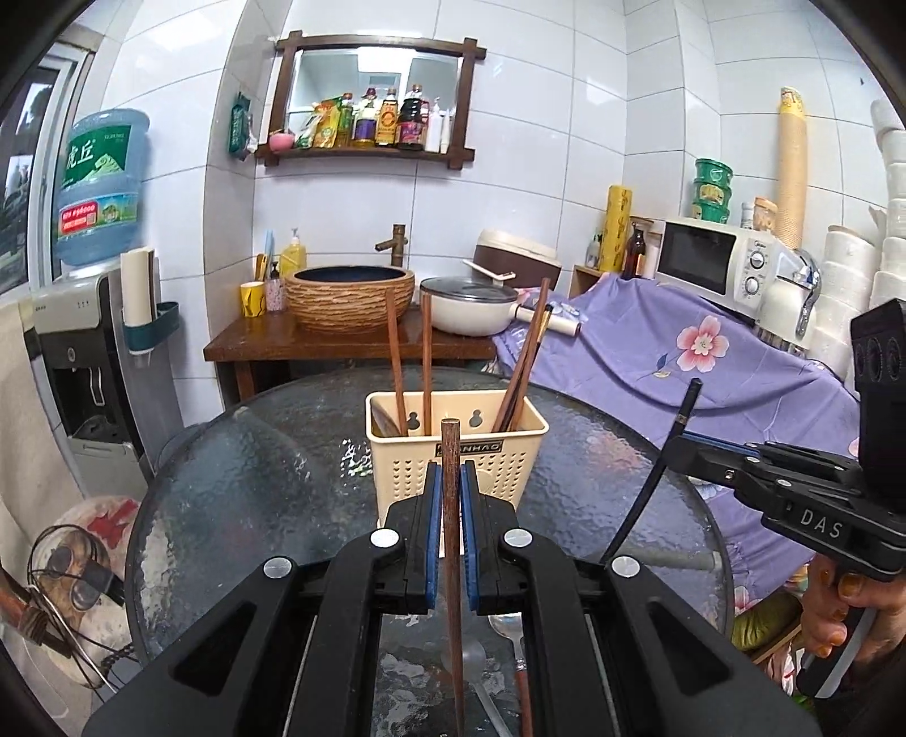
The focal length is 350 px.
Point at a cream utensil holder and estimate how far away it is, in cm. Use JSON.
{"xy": [504, 456], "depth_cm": 27.4}
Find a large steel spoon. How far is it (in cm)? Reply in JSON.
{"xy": [508, 625], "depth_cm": 24.2}
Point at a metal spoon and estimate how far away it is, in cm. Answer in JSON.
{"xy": [473, 653], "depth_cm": 21.8}
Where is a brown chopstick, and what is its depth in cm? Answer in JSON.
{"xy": [394, 356], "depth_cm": 29.0}
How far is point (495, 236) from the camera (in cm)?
107.6
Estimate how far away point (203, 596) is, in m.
0.221
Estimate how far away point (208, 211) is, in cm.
67.2
